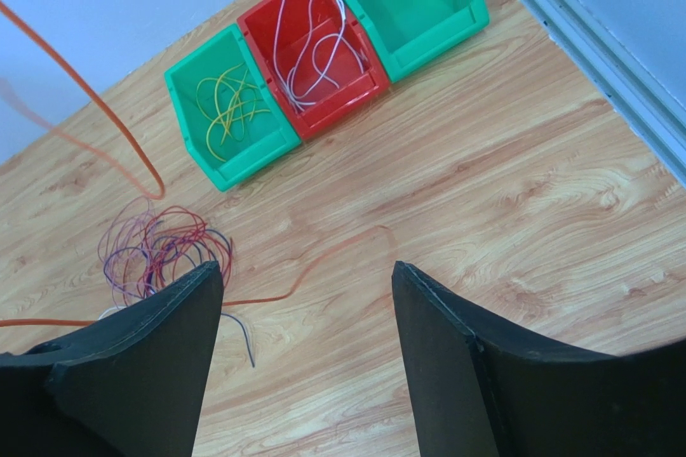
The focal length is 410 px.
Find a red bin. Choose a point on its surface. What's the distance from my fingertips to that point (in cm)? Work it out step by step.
Where the fingertips would meet: at (305, 274), depth ≈ 14.9 cm
Red bin: at (361, 83), depth ≈ 46.3 cm
Forward = object depth − fingertip depth = 46.3 − 14.9 = 31.4 cm
Right of the fingertips ≈ 6.2 cm
Down from the fingertips ≈ -18.0 cm
Total distance = √(forward² + right² + down²) = √(31.4² + 6.2² + (-18.0)²) = 36.7 cm
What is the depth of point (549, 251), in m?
0.372
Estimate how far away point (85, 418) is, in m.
0.061
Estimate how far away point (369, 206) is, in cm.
45.7
